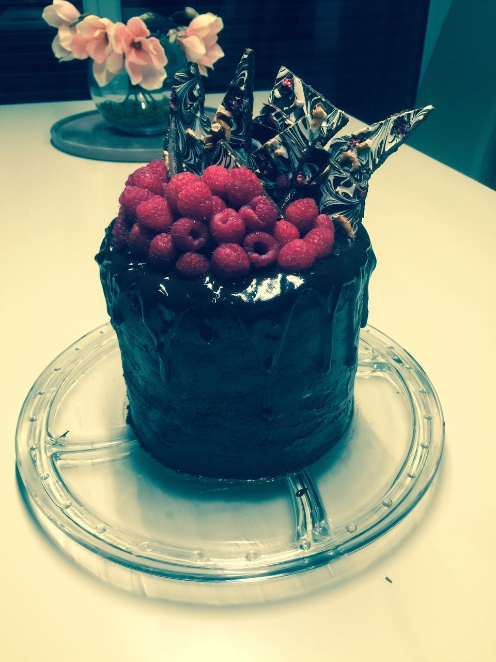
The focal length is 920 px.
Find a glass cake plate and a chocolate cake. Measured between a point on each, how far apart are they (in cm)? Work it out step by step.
Glass cake plate: pixel (212, 513), depth ~ 56.7 cm
Chocolate cake: pixel (248, 285), depth ~ 54.7 cm
Difference across the image ~ 14.2 cm
Depth difference = 56.7 - 54.7 = 2.0 cm
Total distance = sqrt(difference across the image**2 + depth difference**2) = sqrt(14.2**2 + 2.0**2) = 14.3 cm
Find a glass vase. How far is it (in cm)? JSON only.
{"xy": [137, 99], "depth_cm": 109.8}
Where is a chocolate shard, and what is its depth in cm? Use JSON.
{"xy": [188, 118], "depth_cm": 59.4}
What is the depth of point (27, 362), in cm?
70.4
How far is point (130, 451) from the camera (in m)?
0.618
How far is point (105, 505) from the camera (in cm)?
56.9
